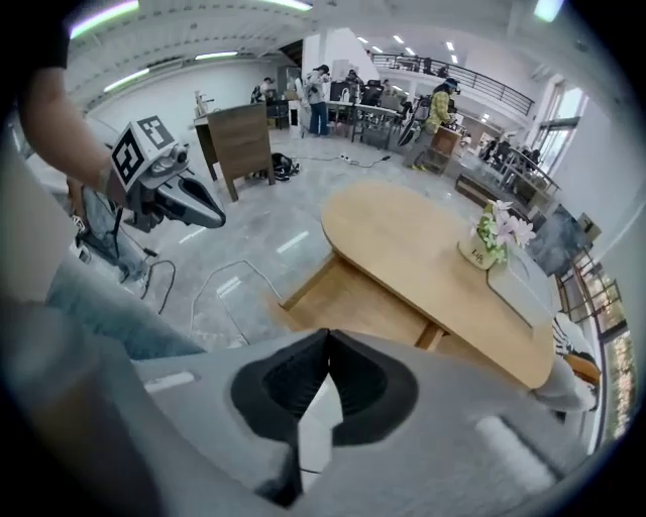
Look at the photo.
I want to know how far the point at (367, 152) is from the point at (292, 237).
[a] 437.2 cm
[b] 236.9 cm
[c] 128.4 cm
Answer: b
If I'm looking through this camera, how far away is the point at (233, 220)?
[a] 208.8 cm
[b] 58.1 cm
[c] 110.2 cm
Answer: c
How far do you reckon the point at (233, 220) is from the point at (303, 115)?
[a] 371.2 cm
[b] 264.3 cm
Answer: a
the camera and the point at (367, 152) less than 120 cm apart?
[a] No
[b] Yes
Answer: a
